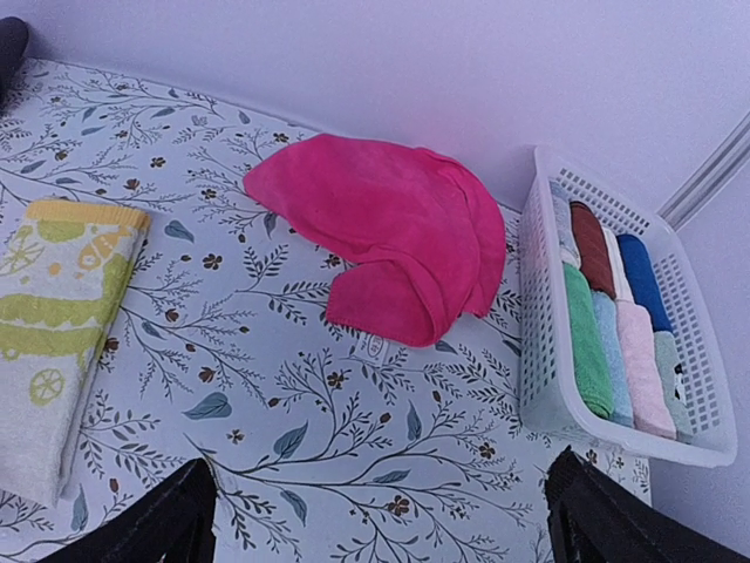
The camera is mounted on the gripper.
distance from fingertips to the pink towel @ (x=402, y=211) in cm?
30.0 cm
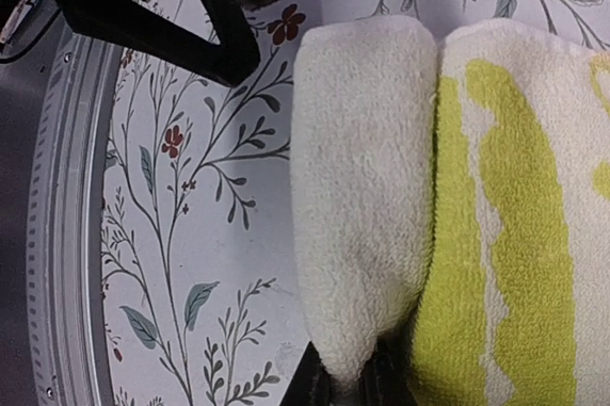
distance from fingertips to the lemon-print towel @ (x=548, y=323) in cm?
5.5 cm
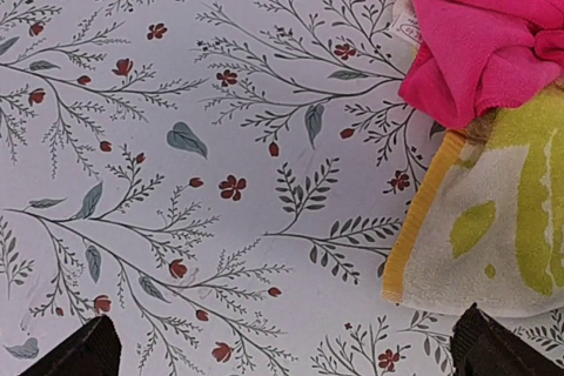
distance from fingertips to the pink towel @ (x=508, y=24) in cm?
25.7 cm
